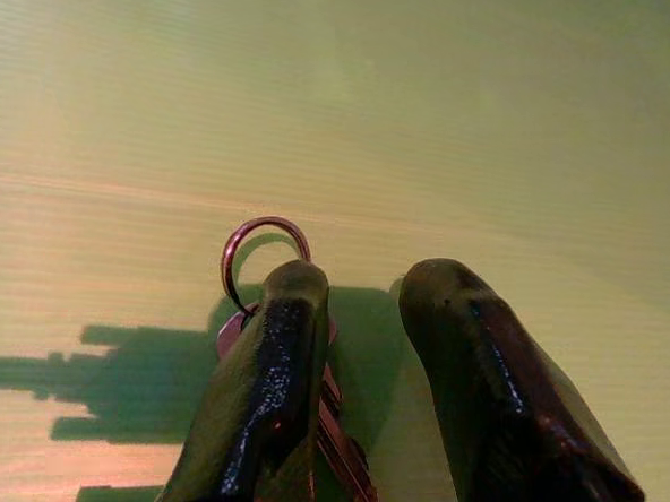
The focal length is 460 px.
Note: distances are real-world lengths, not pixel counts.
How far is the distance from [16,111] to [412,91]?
122 mm

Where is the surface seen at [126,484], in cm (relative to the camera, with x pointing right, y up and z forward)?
(-4.2, -4.7, 9.1)

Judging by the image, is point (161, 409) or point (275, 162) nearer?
point (161, 409)

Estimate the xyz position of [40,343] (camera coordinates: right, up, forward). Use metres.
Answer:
(-0.064, -0.020, 0.098)

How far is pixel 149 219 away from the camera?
117 millimetres

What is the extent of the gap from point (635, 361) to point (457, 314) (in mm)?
99

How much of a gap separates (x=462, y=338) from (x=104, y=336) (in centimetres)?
7.8

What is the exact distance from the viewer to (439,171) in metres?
0.15

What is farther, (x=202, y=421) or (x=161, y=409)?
(x=161, y=409)

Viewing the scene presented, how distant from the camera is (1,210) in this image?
0.355 ft

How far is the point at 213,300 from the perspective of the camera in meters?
0.11

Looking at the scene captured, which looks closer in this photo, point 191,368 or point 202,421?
point 202,421

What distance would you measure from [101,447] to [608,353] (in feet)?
0.46

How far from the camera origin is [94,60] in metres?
0.13

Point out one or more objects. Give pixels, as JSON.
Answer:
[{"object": "ring", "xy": [262, 251]}]

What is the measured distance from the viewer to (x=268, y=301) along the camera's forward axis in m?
0.09

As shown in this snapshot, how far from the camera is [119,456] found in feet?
0.30

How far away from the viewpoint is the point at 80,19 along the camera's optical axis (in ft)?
0.45
